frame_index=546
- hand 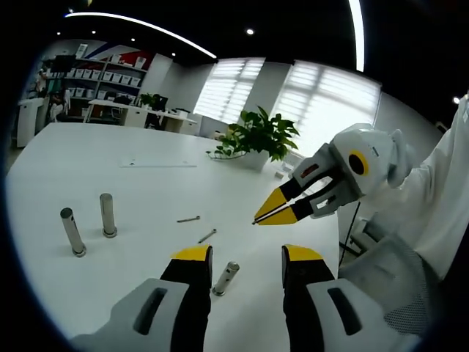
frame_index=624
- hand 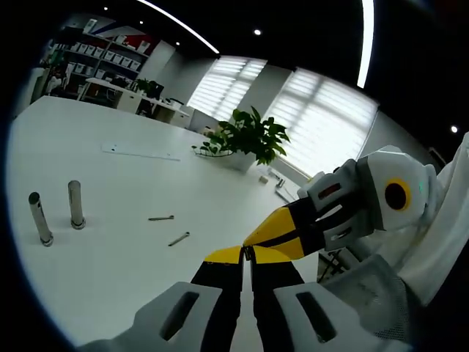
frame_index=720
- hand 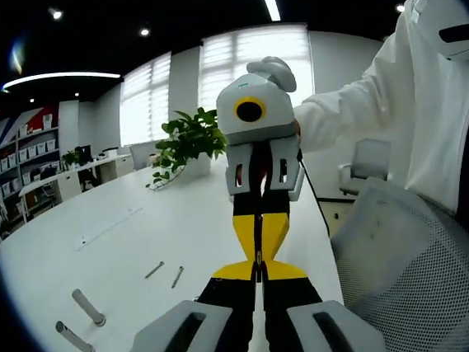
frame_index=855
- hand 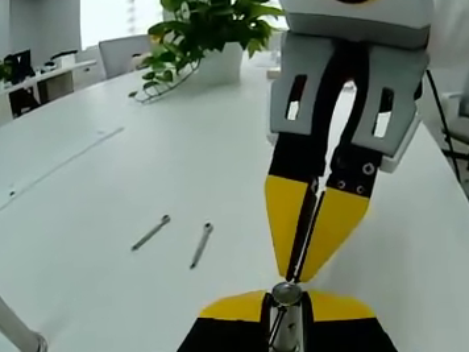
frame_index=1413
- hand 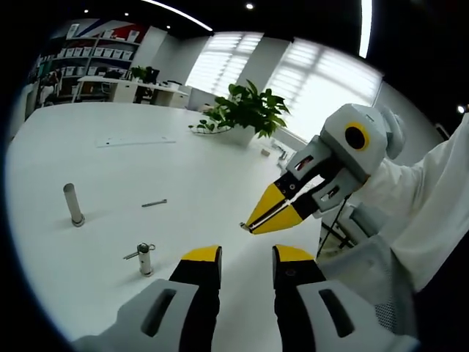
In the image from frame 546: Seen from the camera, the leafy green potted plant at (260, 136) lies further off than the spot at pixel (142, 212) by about 0.6 metres.
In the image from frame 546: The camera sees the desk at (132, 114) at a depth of 1.9 metres.
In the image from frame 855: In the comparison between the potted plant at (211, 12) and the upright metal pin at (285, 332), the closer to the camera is the upright metal pin.
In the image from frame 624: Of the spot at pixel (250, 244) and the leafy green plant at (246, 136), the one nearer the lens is the spot at pixel (250, 244).
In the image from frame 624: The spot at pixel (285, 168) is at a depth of 2.4 metres.
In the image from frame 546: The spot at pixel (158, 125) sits 3.1 metres from the camera.
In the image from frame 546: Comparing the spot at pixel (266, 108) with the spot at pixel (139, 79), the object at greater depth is the spot at pixel (139, 79).
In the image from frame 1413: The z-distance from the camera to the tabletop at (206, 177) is 0.4 metres.
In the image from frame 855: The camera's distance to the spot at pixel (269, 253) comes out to 0.2 metres.
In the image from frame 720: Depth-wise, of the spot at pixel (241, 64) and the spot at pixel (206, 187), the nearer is the spot at pixel (206, 187).
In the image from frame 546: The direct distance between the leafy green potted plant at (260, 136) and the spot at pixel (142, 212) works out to 0.7 metres.
